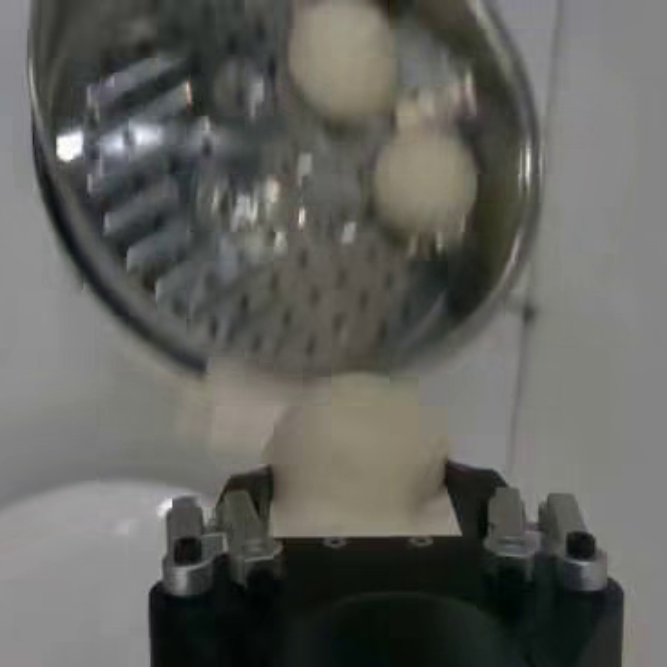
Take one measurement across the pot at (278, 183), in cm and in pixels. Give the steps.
Actual span: about 29.0 cm
Edges: (42, 189), (541, 189)
Apparent span = 541 - 42 = 499 px
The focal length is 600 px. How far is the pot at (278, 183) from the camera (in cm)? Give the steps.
Distance = focal length * actual span / apparent span = 600 * 29.0 / 499 = 34.9 cm
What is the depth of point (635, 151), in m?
0.58
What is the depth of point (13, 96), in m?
0.47
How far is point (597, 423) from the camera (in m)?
0.54
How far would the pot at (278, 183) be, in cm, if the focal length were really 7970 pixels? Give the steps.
Distance = focal length * actual span / apparent span = 7970 * 29.0 / 499 = 463.2 cm
